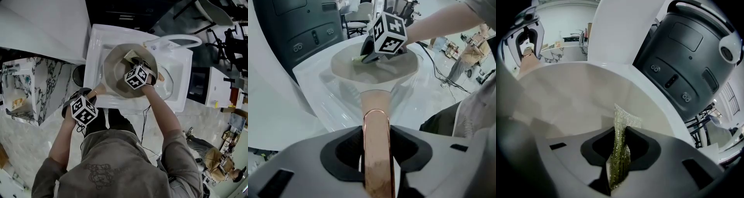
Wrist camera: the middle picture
What's the camera depth reading for the pan located at 365,69? 12.1 inches
farther from camera: point 401,28 than point 317,82? True or false? False
What distance is point 410,92 from the camera at? 8.5 inches
Compute the norm of the vector from the pan located at 365,69 to point 401,28. 8.4 inches
Which would the camera see as farther away: point 396,109 or point 326,45? Point 326,45
Tell me the distance between point 311,47 and point 326,45. 4.3 inches
How far is point 311,47 from where the picture was taken? 11.6 inches
Where along the depth axis is point 319,63, counting from the camera? 9.6 inches
